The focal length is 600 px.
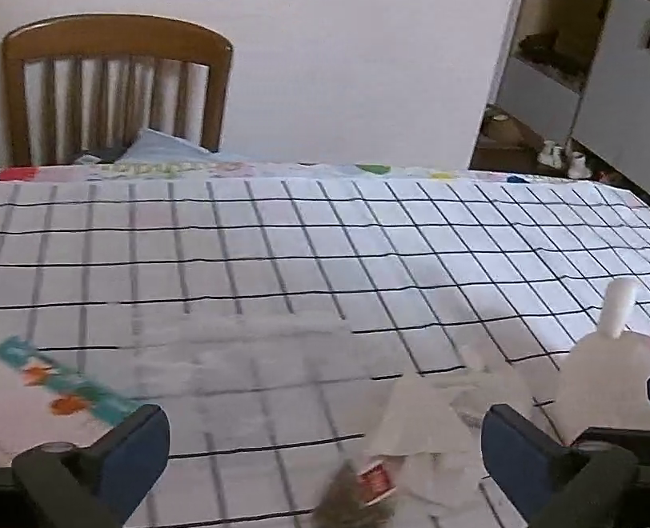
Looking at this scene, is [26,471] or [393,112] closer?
[26,471]

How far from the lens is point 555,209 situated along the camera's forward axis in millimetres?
669

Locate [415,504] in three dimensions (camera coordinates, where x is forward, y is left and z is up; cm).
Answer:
(32.0, -5.1, -13.7)

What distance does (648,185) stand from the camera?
227.7cm

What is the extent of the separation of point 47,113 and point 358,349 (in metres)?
0.94

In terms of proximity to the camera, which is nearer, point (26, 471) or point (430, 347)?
point (26, 471)

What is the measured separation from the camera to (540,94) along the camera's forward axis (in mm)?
2845

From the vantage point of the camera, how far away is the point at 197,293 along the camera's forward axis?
1.465ft

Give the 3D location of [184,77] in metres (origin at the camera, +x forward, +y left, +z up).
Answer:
(1.069, 0.264, 0.351)

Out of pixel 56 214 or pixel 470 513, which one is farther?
pixel 56 214

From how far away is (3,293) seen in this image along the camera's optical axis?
0.40 m

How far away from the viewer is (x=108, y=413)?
0.31 m

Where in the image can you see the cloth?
[254, 248]

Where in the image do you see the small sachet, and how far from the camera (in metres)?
(352, 499), 0.309 metres

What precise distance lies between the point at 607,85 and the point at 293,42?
1.82 metres

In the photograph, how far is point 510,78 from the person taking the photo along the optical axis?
3.03m

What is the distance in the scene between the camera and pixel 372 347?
1.403ft

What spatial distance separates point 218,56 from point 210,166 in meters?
0.49

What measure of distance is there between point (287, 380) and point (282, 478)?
78mm
